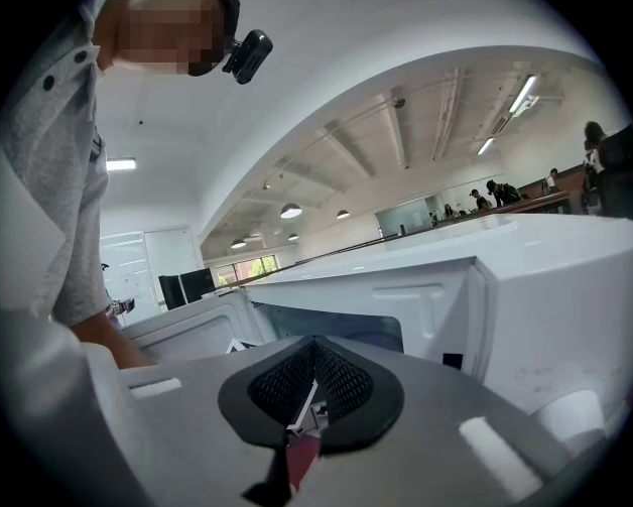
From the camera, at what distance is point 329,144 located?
11.198ft

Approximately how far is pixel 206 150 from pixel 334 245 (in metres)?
4.80

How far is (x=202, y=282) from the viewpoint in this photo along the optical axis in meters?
1.43

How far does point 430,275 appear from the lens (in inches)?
2.67

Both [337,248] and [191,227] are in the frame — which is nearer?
[191,227]

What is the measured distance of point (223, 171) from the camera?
1879 mm

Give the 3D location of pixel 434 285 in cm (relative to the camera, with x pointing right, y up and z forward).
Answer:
(6.2, -1.7, 6.7)

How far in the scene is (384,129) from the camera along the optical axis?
317.8 centimetres

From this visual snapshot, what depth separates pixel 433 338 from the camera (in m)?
0.07

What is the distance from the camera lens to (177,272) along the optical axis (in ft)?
7.49

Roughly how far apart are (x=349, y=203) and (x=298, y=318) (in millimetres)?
6046

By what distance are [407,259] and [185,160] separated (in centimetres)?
392.7

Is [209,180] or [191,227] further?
[191,227]

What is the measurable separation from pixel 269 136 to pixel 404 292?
1795 mm

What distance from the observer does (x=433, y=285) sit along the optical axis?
2.64 inches

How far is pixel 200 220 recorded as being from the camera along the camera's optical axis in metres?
2.63

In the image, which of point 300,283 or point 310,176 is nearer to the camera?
point 300,283

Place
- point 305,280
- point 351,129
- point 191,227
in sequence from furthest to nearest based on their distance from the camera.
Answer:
1. point 351,129
2. point 191,227
3. point 305,280

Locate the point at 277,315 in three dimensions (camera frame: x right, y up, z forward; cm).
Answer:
(-9.1, -14.6, 33.3)

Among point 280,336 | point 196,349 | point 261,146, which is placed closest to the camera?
point 196,349

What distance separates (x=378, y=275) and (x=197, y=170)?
397.0 cm

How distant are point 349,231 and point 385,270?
18.526 ft

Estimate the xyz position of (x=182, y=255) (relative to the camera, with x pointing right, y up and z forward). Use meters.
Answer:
(-2.629, -0.023, 2.422)
